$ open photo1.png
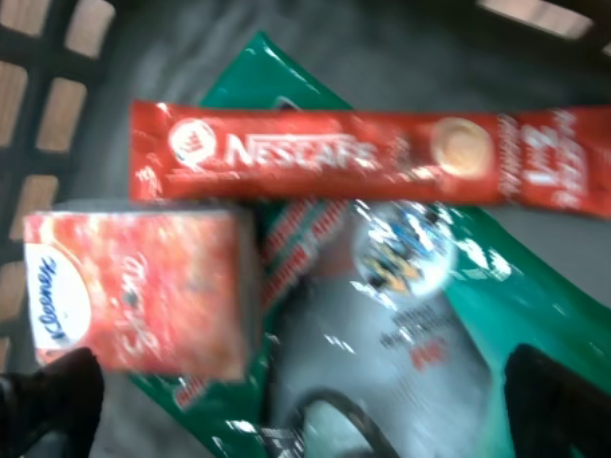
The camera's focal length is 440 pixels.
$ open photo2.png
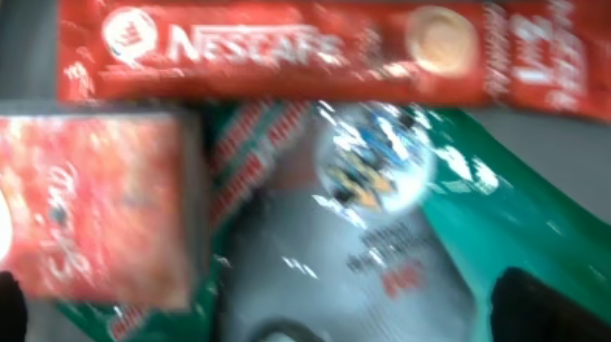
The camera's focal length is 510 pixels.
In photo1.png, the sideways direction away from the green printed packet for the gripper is left.
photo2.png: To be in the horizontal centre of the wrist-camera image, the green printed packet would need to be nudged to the left.
